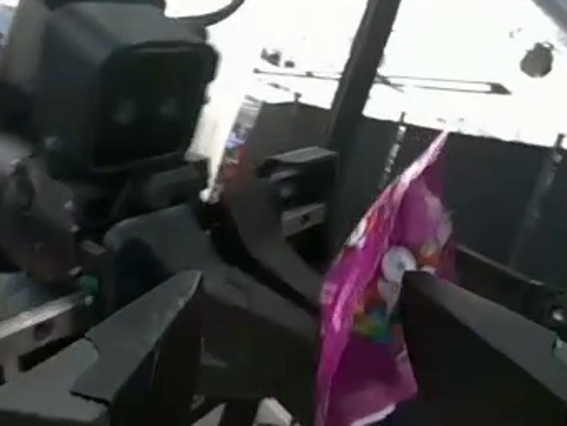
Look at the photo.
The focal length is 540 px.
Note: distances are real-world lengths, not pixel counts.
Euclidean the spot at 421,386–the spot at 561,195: 234.0 cm
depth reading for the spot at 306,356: 14.4 cm
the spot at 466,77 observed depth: 341.7 cm
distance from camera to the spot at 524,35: 329.9 cm
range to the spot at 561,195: 217.4 cm
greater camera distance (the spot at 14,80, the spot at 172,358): The spot at 14,80
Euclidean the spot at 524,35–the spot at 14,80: 361.5 cm
